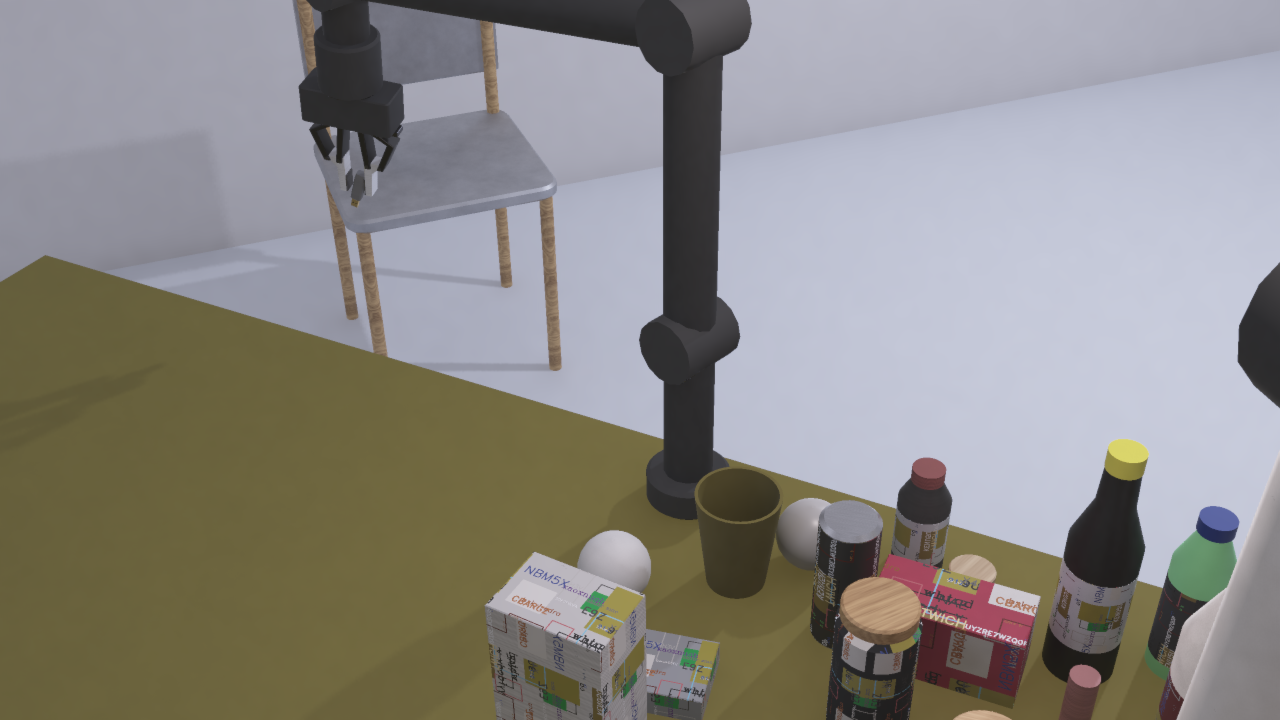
1. In this image, is the jar near column 874, row 651 over 2 feet away from the camera?
A: Yes B: No
A
2. In this image, is the box near column 679, row 674 over 9.1 feet away from the camera?
A: No B: Yes
A
3. In this image, is the surface at column 335, row 150 over 2.5 feet away from the camera?
A: No B: Yes
B
4. In this image, is the bottle near column 1192, row 582 over 2 feet away from the camera?
A: No B: Yes
B
5. In this image, is the surface at column 1120, row 331 over 6.4 feet away from the camera?
A: Yes B: No
A
6. In this image, is the surface at column 759, row 81 over 20 feet away from the camera?
A: Yes B: No
B
